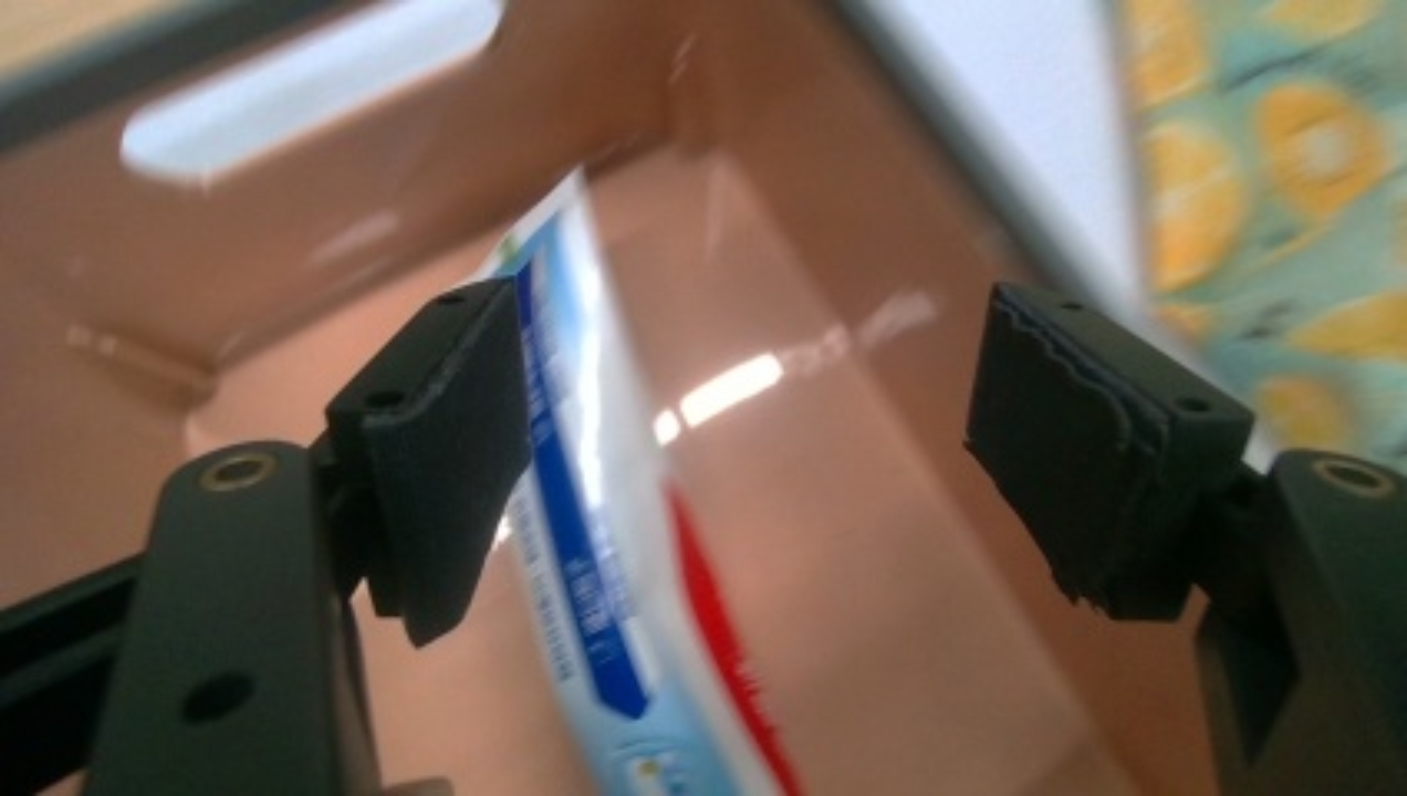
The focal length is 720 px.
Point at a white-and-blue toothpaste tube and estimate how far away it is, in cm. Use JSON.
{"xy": [658, 691], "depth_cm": 13.6}
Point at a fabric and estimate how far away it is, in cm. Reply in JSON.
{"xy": [1269, 81], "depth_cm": 20.0}
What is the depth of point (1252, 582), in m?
0.071
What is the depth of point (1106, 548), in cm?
8.3
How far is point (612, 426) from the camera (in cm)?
15.2
